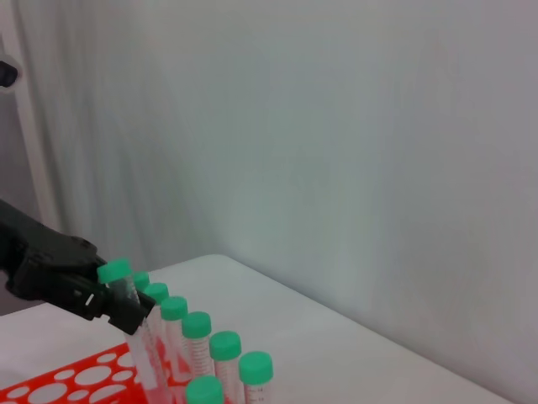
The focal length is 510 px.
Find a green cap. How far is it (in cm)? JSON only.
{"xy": [255, 364], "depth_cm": 29.1}
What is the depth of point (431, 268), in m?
0.449
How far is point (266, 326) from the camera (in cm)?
51.8
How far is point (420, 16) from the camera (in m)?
0.405
